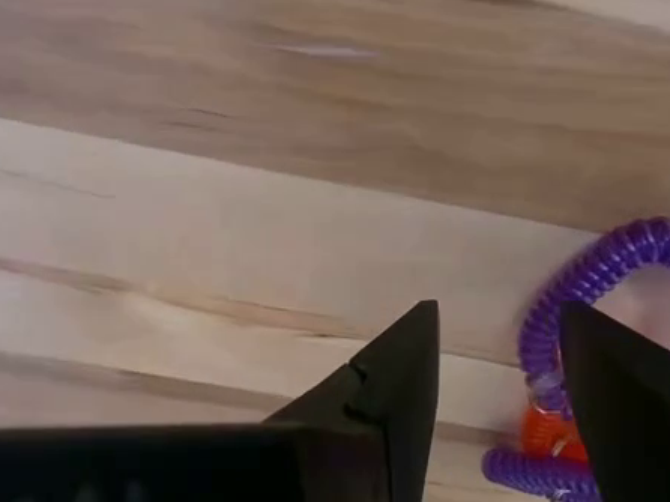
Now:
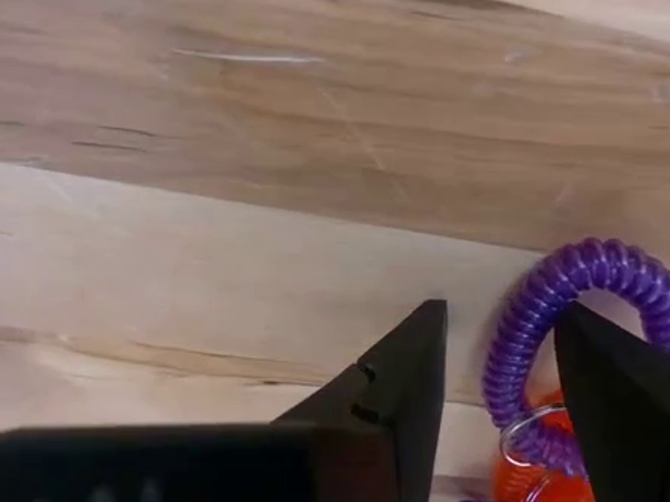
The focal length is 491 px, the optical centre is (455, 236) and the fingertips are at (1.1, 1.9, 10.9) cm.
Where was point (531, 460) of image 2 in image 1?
[556, 414]
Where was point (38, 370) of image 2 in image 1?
[131, 315]
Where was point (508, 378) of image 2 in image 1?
[541, 339]
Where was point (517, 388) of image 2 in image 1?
[550, 352]
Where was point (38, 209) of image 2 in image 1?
[133, 178]
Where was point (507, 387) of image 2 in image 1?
[539, 347]
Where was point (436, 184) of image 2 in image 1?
[479, 164]
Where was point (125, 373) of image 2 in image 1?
[200, 321]
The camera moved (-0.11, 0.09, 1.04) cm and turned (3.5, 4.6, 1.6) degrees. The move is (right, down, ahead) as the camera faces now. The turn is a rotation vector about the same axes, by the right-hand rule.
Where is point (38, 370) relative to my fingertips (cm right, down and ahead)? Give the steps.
In image 1: (131, 315)
Lens distortion: small
Corrected for the turn = (131, 315) rotated by (-3.5, -4.6, -1.6) degrees = (69, 362)
Parallax in x = 69 - 38 = 31 px
Pixels from centre = 69 - 455 = -386 px
Depth = (focal length * move right - pixels from centre * move ahead) / parallax = (491 * (-0.11) - (-386) * 1.04) / 31 = (-54.01 - (-401.44)) / 31 = 347.43 / 31 = 11.2 cm
Right of the camera ~ -9.7 cm
Down from the camera ~ 3.1 cm
Offset = (right, down, depth) - fingertips = (-9.7, 3.1, 11.2) - (1.1, 1.9, 10.9) = (-10.8, 1.2, 0.3) cm
If I closed now, would that point be between the fingertips? no
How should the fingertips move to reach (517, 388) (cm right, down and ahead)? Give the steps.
In image 1: (550, 352)
Lens distortion: small
Corrected for the turn = (550, 352) rotated by (-3.5, -4.6, -1.6) degrees = (514, 380)
Parallax in y = 380 - 388 = -8 px, too small to triangulate
Depth ~ 11.1 cm
Right of the camera = (x - centre x) * depth / focal length = (517 - 455) * 11.1 / 491 = 1.4 cm
Down from the camera = (y - centre y) * depth / focal length = (388 - 236) * 11.1 / 491 = 3.4 cm
Offset = (right, down, depth) - fingertips = (1.4, 3.4, 11.1) - (1.1, 1.9, 10.9) = (0.3, 1.5, 0.2) cm
If I closed now, would that point be between the fingertips? maybe
